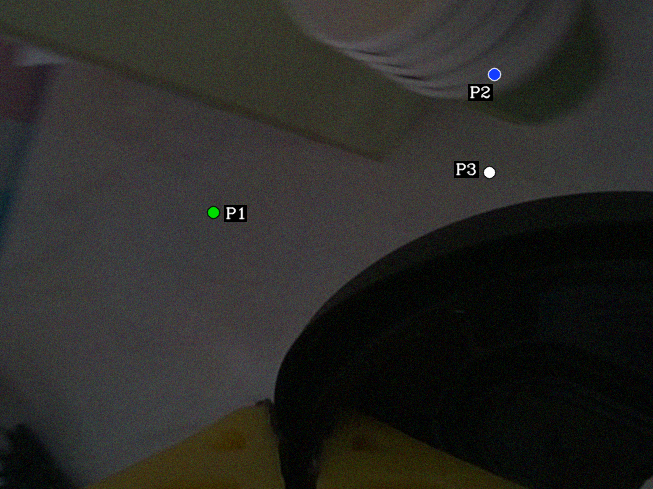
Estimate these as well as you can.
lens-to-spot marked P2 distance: 9.0 inches
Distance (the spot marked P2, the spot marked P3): 4.8 inches
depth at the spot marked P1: 18.8 inches
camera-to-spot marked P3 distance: 13.6 inches
